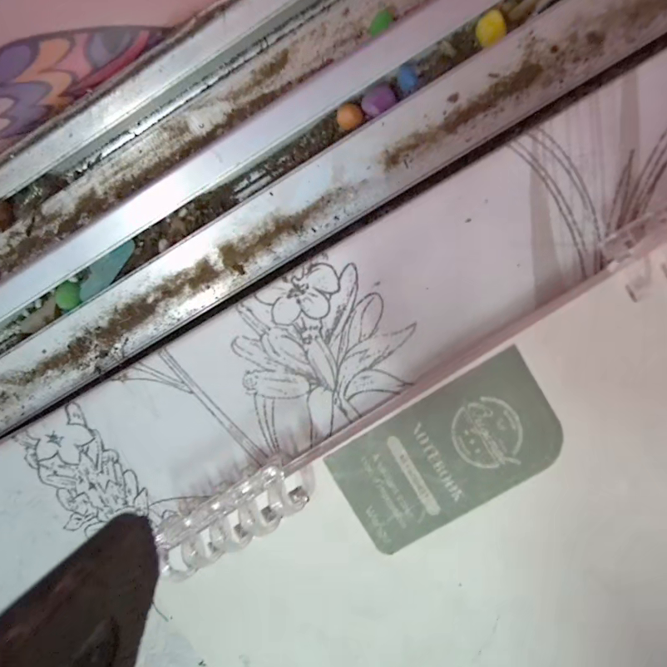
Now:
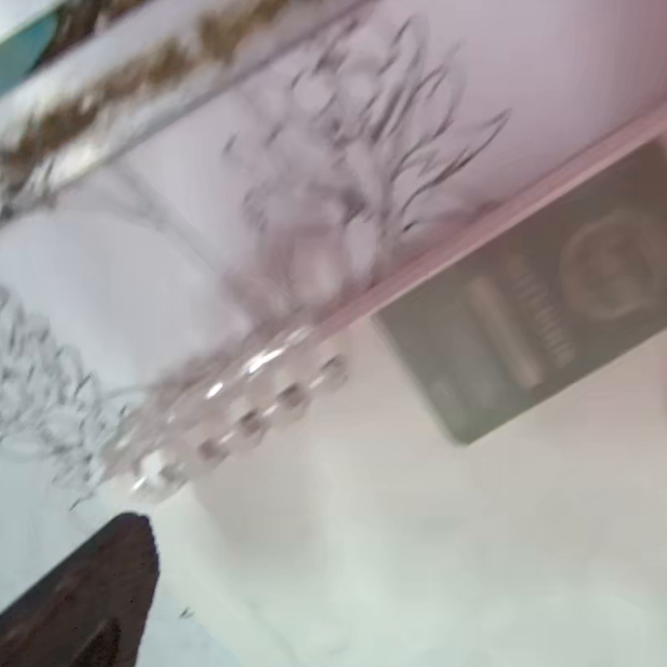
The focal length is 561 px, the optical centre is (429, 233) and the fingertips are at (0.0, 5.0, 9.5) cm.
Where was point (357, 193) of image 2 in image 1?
[316, 375]
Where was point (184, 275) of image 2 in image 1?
[205, 425]
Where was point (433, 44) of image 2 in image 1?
[363, 280]
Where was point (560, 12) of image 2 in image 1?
[447, 259]
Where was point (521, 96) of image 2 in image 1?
[423, 314]
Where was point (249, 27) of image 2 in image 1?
[255, 250]
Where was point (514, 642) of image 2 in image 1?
out of view
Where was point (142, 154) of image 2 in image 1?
[181, 341]
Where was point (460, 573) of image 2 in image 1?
[389, 650]
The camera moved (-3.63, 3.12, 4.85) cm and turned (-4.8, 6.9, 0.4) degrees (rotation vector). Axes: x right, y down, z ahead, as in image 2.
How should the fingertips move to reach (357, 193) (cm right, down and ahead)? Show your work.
In image 1: (316, 375)
Lens distortion: small, but non-square pixels can throw off triangulation
Depth by eye ≈ 10.5 cm
Right of the camera = (x - centre x) · depth / focal length = (357 - 429) · 10.5 / 561 = -1.3 cm
Down from the camera = (y - centre y) · depth / focal length = (193 - 233) · 10.5 / 561 = -0.7 cm
Offset = (right, down, depth) - fingertips = (-1.3, -0.7, 10.5) - (0.0, 5.0, 9.5) = (-1.3, -5.7, 1.0) cm
Would closing now pinch that exact spot? no
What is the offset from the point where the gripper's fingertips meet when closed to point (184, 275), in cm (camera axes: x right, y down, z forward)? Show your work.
In image 1: (205, 425)
Lens distortion: small, but non-square pixels can throw off triangulation
Depth by eye ≈ 10.6 cm
Right of the camera = (x - centre x) · depth / focal length = (184 - 429) · 10.6 / 561 = -4.6 cm
Down from the camera = (y - centre y) · depth / focal length = (275 - 233) · 10.6 / 561 = 0.8 cm
Offset = (right, down, depth) - fingertips = (-4.6, 0.8, 10.6) - (0.0, 5.0, 9.5) = (-4.6, -4.2, 1.1) cm
Would closing now pinch that exact spot? no
